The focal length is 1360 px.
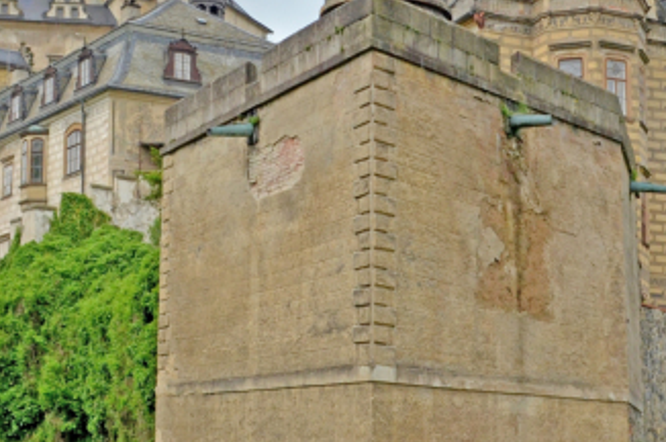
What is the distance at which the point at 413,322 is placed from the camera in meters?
15.4

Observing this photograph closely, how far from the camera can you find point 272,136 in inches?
683

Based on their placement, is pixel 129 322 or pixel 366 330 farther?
pixel 129 322

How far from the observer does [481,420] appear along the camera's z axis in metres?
16.2

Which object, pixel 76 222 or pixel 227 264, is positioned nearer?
pixel 227 264

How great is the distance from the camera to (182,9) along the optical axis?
4732 cm

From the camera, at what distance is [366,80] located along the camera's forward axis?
15.3m

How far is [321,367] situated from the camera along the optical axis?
15650 mm

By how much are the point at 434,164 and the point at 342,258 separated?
1624 mm

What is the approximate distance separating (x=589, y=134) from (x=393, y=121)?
15.9ft

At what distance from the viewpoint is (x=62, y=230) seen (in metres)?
31.3

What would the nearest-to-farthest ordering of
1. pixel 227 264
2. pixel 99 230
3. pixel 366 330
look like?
pixel 366 330 → pixel 227 264 → pixel 99 230

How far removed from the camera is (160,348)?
64.4 ft

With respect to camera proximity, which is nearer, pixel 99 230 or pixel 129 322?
pixel 129 322

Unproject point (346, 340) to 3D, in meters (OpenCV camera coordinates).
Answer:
(0.15, 1.32, 15.25)

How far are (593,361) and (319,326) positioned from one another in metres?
4.69

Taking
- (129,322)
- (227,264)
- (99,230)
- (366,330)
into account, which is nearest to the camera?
(366,330)

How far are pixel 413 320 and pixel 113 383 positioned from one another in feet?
31.8

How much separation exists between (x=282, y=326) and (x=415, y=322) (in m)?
1.90

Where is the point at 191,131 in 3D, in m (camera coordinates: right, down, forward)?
(-2.02, -1.27, 19.48)

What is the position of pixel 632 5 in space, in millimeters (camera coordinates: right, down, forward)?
(7234, -5202, 32380)

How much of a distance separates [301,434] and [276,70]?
15.1 ft

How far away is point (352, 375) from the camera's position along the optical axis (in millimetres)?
15066
